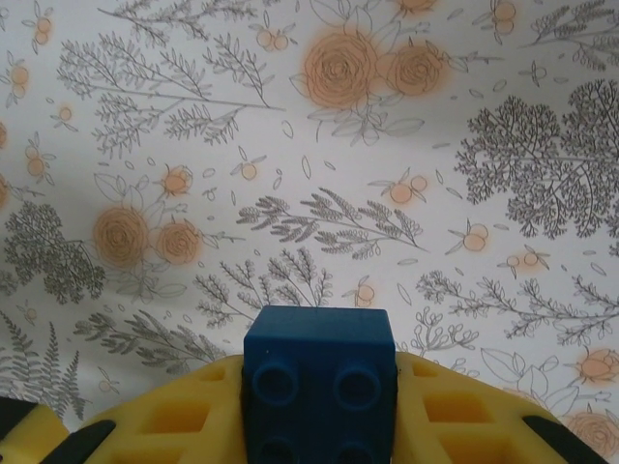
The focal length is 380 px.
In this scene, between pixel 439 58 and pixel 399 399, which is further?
pixel 439 58

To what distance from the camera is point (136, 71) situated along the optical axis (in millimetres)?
234

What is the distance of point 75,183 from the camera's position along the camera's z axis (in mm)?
248

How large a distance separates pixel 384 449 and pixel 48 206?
26.9 cm

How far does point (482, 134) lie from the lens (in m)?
0.20

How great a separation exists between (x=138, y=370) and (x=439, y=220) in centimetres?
21.5

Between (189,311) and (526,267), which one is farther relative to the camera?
(189,311)

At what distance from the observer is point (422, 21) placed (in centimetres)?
20.2

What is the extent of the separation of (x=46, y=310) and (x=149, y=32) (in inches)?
7.85

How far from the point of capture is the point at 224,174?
229 mm

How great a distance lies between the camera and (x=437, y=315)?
21.3cm

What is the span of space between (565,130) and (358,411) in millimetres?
191

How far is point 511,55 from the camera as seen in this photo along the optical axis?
19.6cm

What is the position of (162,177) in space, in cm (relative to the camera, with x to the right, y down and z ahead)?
(-9.5, -3.4, 23.7)

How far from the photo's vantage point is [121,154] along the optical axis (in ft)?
0.79

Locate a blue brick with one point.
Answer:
[317, 372]

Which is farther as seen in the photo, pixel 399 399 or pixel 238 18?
pixel 238 18

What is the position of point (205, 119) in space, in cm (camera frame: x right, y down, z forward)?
(-6.5, -6.8, 22.9)
